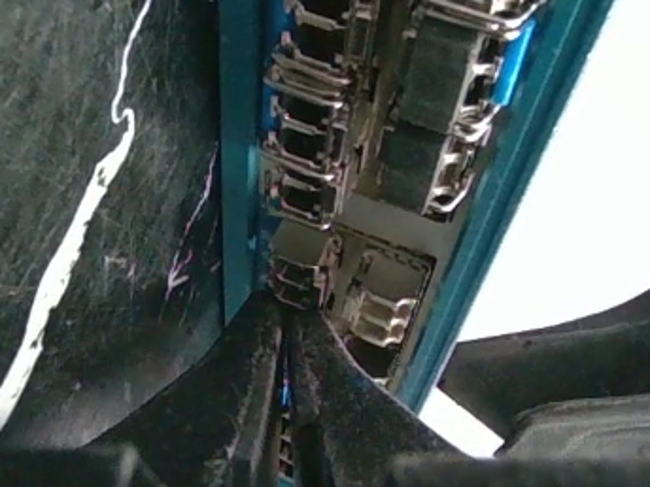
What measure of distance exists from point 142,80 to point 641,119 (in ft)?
2.782

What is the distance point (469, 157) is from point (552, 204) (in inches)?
31.52

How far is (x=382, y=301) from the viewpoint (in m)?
0.134

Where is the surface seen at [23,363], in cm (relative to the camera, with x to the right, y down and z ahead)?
(-3.2, 1.3, 8.5)

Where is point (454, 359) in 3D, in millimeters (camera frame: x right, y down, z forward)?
(37, 34, 240)

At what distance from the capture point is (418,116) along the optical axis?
9.3 cm

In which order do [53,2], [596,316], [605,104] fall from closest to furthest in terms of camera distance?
[53,2], [596,316], [605,104]

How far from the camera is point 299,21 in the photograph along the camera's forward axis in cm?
8.8

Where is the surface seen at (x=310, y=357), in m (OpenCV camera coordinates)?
(-0.002, 0.016, 0.112)

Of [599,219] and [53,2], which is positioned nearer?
[53,2]

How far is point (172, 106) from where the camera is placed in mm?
98

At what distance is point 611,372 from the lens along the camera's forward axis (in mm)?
254

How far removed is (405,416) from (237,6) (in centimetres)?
5.2

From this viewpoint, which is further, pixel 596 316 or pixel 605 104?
pixel 605 104

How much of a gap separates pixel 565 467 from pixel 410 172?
0.071 metres

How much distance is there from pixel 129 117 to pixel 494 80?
0.129 feet

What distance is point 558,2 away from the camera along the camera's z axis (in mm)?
81

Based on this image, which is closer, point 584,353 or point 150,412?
point 150,412

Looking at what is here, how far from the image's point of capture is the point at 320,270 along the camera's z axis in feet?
0.428

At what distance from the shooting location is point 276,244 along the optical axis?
0.128m

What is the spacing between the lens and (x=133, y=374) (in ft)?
0.403

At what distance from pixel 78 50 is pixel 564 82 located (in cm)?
5.3

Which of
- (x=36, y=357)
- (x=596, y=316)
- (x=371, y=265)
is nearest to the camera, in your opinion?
(x=36, y=357)
